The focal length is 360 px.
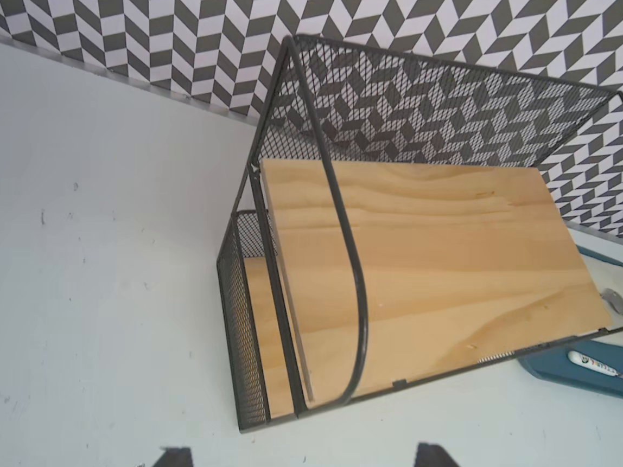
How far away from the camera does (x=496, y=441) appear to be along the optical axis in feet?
1.448

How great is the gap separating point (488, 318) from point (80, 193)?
38.1 centimetres

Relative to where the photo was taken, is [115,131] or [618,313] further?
[618,313]

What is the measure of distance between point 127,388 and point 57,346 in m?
0.068

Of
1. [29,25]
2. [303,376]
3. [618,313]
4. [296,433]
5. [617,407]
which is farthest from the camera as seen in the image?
[618,313]

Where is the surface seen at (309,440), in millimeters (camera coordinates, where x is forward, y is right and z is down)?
(349, -3, 188)

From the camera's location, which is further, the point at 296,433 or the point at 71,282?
the point at 296,433

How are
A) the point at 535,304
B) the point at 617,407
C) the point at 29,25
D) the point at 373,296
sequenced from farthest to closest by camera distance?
the point at 617,407
the point at 29,25
the point at 535,304
the point at 373,296

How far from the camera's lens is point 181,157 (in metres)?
0.407

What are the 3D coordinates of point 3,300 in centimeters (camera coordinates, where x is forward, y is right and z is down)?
(28.5, -26.3, 5.4)

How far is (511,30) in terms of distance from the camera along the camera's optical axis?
0.414 m

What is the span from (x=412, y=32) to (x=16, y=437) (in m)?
0.505

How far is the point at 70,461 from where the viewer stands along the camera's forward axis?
264 millimetres

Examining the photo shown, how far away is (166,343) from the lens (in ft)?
1.072

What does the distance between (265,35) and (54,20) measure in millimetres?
231

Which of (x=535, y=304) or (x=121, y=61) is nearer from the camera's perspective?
(x=535, y=304)

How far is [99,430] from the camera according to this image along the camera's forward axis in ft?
0.916

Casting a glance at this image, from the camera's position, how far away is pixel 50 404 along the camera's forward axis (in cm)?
27.2

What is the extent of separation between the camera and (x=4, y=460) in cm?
24.7

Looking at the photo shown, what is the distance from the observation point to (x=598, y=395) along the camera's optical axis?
1.783 feet

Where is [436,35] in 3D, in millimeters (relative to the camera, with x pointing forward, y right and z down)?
(412, 132, -199)

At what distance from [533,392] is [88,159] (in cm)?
59.7

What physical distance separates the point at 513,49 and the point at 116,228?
1.520ft
